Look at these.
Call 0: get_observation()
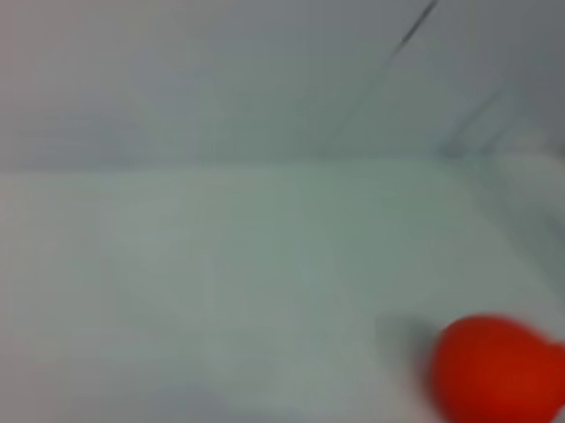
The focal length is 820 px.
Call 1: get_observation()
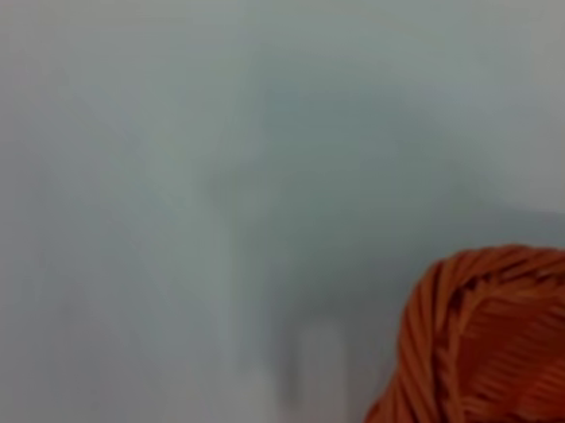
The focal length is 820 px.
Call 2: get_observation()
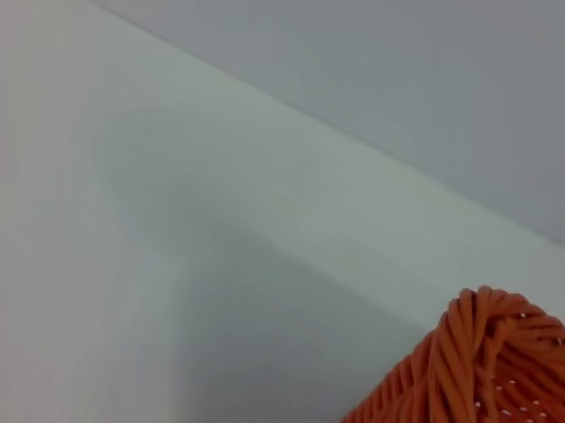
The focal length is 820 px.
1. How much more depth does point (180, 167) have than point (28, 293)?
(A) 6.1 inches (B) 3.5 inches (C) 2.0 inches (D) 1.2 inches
(B) 3.5 inches
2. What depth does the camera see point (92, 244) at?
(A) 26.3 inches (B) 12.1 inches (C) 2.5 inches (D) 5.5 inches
(B) 12.1 inches
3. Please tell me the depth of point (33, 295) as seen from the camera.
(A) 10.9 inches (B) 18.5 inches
(A) 10.9 inches
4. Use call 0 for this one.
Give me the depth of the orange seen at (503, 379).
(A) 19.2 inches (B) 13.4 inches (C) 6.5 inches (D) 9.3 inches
(A) 19.2 inches
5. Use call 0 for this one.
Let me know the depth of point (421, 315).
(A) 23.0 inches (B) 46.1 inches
(A) 23.0 inches
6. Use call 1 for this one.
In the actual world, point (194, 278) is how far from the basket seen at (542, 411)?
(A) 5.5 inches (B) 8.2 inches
(A) 5.5 inches
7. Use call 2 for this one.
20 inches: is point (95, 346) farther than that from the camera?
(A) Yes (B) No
(B) No
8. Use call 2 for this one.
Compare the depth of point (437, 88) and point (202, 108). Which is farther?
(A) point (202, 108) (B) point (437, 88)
(B) point (437, 88)
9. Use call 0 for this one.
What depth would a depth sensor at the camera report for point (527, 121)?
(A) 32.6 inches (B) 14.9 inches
(A) 32.6 inches
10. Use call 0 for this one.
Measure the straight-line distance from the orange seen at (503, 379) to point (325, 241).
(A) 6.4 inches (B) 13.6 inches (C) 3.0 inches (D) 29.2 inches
(A) 6.4 inches
